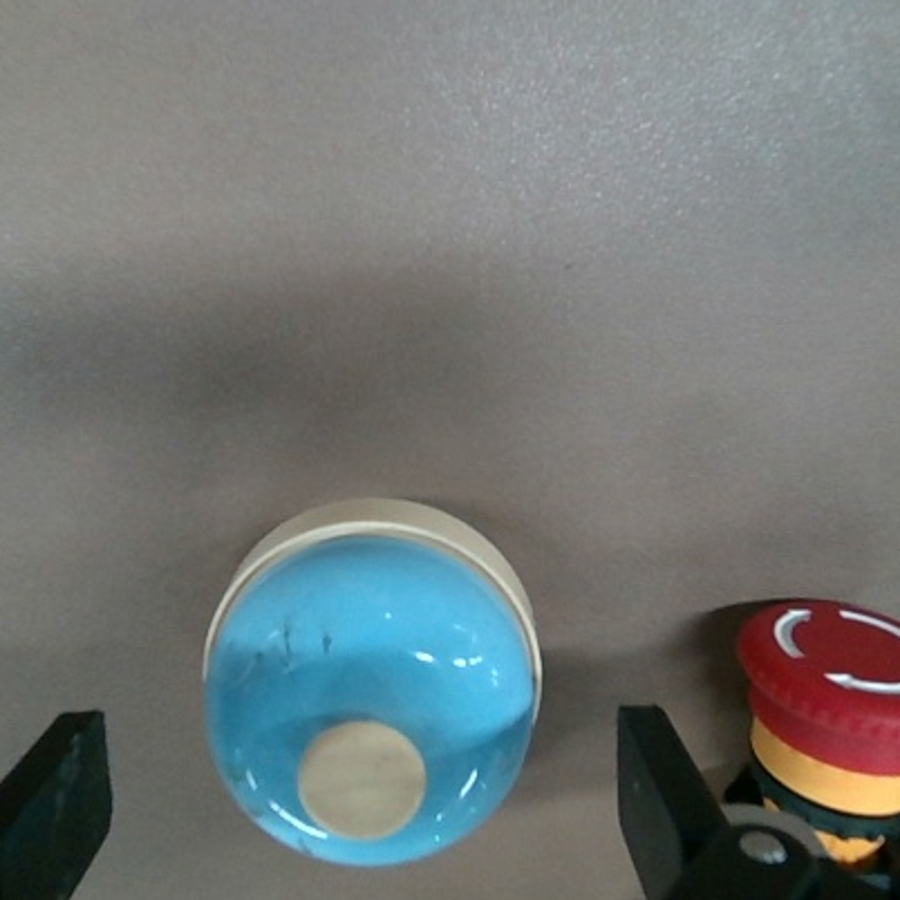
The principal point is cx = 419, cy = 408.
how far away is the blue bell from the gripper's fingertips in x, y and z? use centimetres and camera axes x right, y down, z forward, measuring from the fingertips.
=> (0.4, -1.7, -2.6)
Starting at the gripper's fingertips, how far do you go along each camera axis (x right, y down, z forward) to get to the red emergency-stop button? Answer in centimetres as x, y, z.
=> (8.1, -1.1, -2.5)
